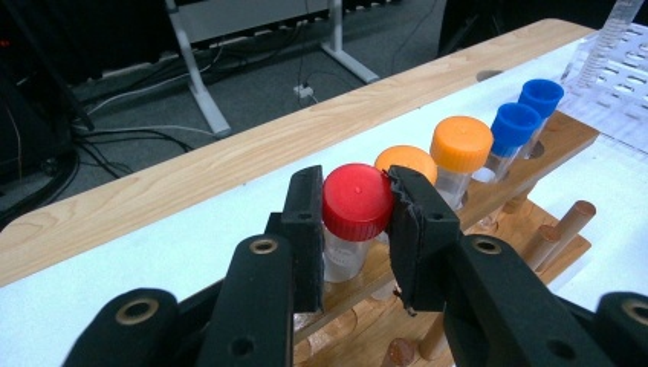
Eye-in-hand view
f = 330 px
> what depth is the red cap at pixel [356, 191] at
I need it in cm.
8.3 cm
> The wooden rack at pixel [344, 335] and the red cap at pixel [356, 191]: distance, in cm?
12.4 cm
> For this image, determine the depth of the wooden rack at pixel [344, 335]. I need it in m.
0.178 m
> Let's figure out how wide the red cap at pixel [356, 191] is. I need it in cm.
1.7 cm
